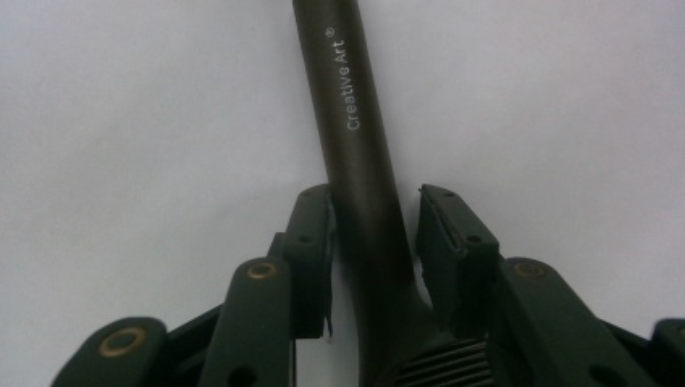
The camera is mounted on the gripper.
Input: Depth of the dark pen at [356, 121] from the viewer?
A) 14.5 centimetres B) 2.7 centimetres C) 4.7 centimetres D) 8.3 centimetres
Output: D)
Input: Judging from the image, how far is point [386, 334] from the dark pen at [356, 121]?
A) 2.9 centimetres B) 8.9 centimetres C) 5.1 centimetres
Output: C)
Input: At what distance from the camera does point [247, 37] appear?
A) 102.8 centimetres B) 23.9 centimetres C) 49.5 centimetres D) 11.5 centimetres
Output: D)
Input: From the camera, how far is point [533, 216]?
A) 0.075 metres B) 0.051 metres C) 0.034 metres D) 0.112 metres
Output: D)
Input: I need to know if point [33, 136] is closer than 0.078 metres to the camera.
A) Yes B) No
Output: B)
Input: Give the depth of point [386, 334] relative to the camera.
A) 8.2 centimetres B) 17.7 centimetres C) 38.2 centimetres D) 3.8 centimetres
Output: A)
